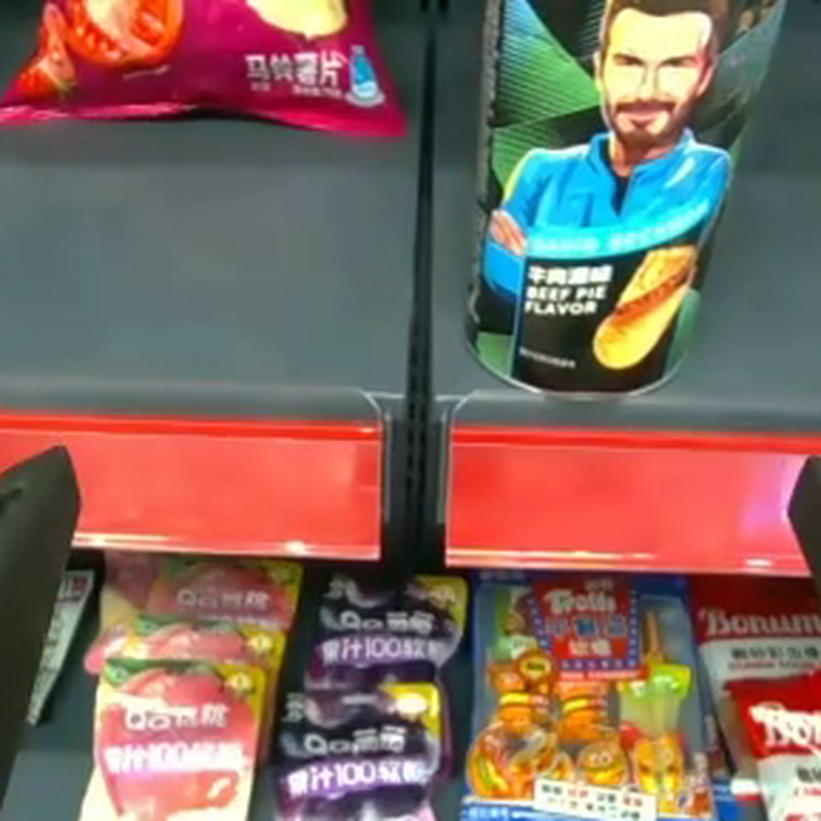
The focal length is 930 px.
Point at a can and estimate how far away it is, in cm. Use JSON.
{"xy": [620, 75], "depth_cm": 19.2}
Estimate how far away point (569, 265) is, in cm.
22.6
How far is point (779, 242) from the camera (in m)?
0.31
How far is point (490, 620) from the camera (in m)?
0.67
